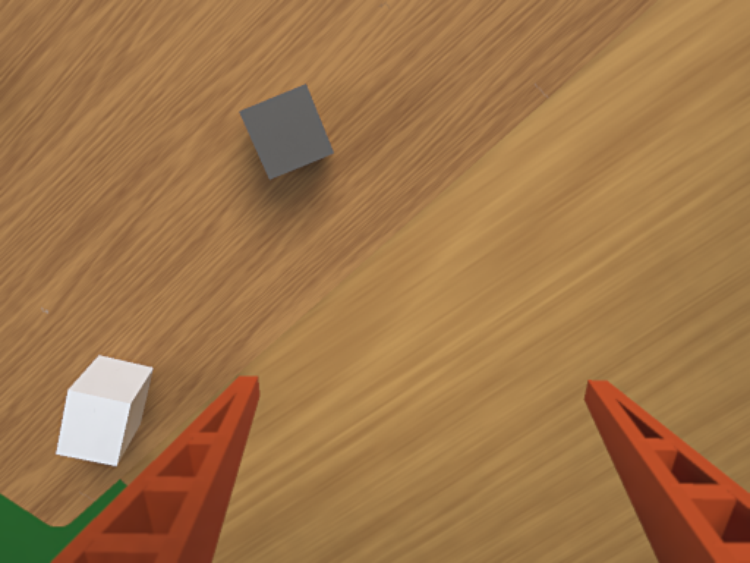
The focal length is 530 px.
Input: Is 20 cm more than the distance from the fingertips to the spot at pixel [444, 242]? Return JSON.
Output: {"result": true}
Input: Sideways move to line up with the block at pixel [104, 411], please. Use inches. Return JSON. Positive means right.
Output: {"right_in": -5.4}
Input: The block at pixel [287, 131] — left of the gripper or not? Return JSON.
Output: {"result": true}
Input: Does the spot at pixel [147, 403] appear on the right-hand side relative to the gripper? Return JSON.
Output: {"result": false}
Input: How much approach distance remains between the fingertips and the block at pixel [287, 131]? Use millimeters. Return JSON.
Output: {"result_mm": 120}
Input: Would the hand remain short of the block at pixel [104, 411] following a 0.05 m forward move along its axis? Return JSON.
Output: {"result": true}
